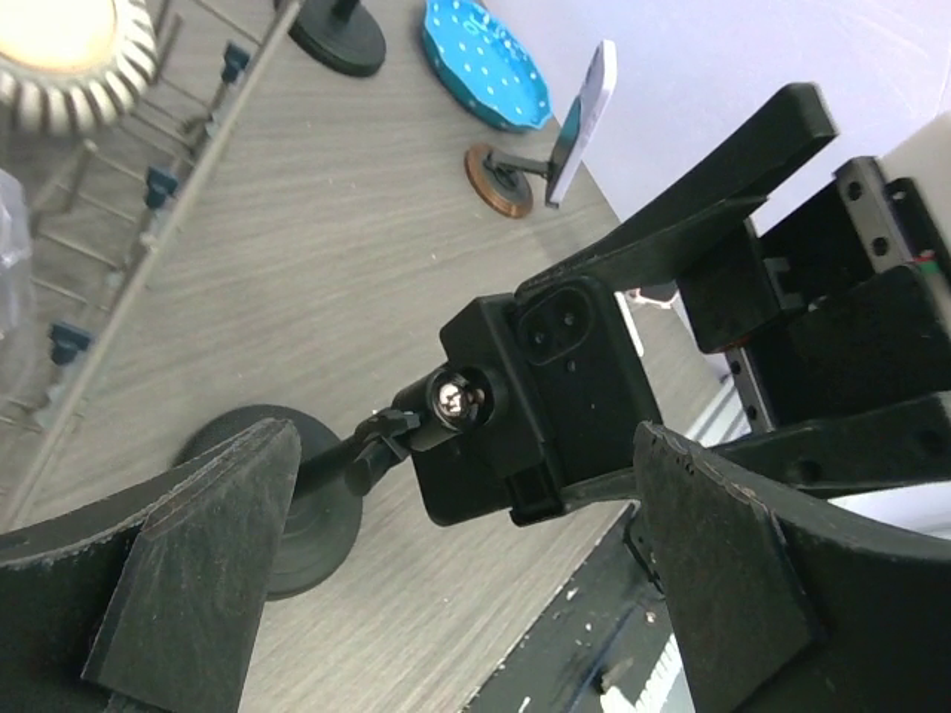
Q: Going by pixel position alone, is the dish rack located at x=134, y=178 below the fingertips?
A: no
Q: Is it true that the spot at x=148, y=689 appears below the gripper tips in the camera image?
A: yes
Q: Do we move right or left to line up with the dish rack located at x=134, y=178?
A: left
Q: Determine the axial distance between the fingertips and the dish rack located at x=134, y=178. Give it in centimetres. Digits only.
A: 24.5
